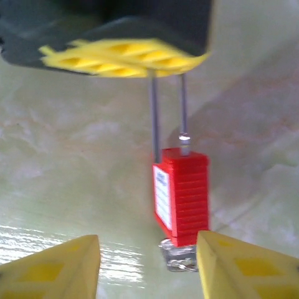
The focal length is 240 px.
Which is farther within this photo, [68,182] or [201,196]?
[68,182]

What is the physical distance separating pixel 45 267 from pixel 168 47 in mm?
71

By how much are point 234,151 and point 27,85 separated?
5.47 inches

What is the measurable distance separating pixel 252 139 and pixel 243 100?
2.8cm

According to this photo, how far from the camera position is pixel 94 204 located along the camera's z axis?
5.79 inches

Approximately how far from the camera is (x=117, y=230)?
0.151 metres

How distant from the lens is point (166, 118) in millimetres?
158

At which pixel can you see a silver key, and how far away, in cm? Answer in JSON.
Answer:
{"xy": [179, 256], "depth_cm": 15.7}

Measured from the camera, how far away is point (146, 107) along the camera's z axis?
0.154 m

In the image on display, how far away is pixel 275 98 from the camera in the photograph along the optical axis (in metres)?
0.178

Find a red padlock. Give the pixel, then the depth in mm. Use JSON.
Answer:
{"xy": [185, 193], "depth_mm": 119}

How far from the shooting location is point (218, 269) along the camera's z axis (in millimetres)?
69

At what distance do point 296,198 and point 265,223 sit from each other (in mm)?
33

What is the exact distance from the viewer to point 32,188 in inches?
5.43

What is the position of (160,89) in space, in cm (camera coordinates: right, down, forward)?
(0.7, -3.8, 15.7)

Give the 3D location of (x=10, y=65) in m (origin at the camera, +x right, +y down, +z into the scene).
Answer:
(-0.078, -0.047, 0.134)

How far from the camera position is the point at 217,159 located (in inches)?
6.58

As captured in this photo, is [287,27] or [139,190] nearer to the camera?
[139,190]

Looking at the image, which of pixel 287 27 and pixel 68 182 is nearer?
pixel 68 182
